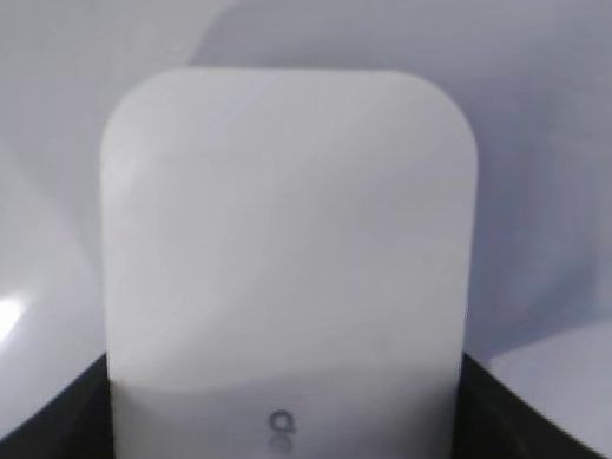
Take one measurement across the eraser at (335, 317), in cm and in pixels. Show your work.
True span ≈ 6.1 cm
Edges: (106, 317), (465, 317)
Apparent span = 465 - 106 = 359 px
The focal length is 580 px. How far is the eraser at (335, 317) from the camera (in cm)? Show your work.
Depth = focal length * true span / apparent span = 580 * 6.1 / 359 = 9.9 cm
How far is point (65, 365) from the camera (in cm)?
15.6
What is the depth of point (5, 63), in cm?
13.2
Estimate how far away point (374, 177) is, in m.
0.09
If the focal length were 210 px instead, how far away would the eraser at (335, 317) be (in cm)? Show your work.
Depth = focal length * true span / apparent span = 210 * 6.1 / 359 = 3.6 cm
